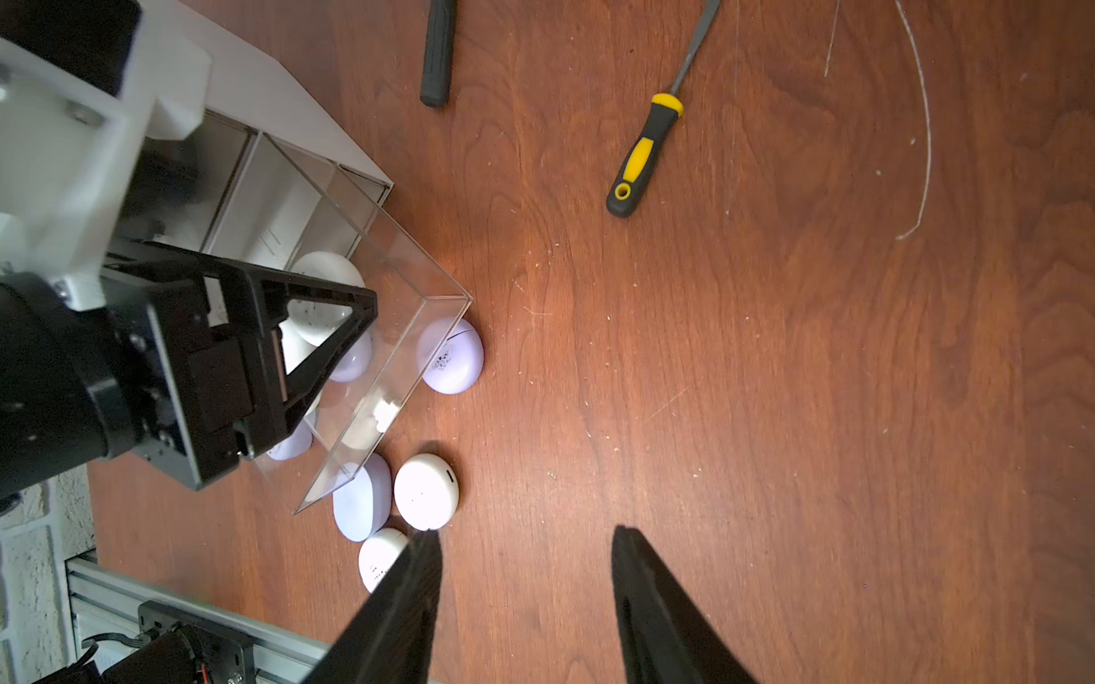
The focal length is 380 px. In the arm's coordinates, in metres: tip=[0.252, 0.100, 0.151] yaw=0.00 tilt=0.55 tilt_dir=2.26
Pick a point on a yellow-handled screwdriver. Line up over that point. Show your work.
Yellow-handled screwdriver: pixel (642, 153)
Going straight down, the gripper lands at: (621, 416)
Gap right in the image ~ 0.011 m
Gap up in the image ~ 0.135 m
Image right, in the arm's axes = (cos(yaw), sin(yaw)) = (cos(0.00), sin(0.00)) = (1.000, 0.000)
Image up, in the arm's axes = (-sin(yaw), cos(yaw)) = (0.000, 1.000)
Move = gap right * image right + gap up * image up = 0.011 * (1.000, 0.000) + 0.135 * (0.000, 1.000) = (0.011, 0.135) m
Goal = tip + move = (0.252, 0.100) + (0.011, 0.135) = (0.263, 0.235) m
Distance to move = sqrt(0.011**2 + 0.135**2) = 0.135 m
Lined up to begin with (within 0.02 m)? 0.135 >= 0.02, so no
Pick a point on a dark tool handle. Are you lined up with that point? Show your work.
Dark tool handle: pixel (438, 54)
Going straight down, the gripper lands at: (621, 416)
Gap right in the image ~ -0.121 m
Gap up in the image ~ 0.216 m
Image right, in the arm's axes = (cos(yaw), sin(yaw)) = (cos(0.00), sin(0.00)) = (1.000, 0.000)
Image up, in the arm's axes = (-sin(yaw), cos(yaw)) = (0.000, 1.000)
Move = gap right * image right + gap up * image up = -0.121 * (1.000, 0.000) + 0.216 * (0.000, 1.000) = (-0.121, 0.216) m
Goal = tip + move = (0.252, 0.100) + (-0.121, 0.216) = (0.131, 0.316) m
Distance to move = sqrt((-0.121)**2 + 0.216**2) = 0.248 m
Lined up (within 0.02 m)? 0.248 >= 0.02, so no
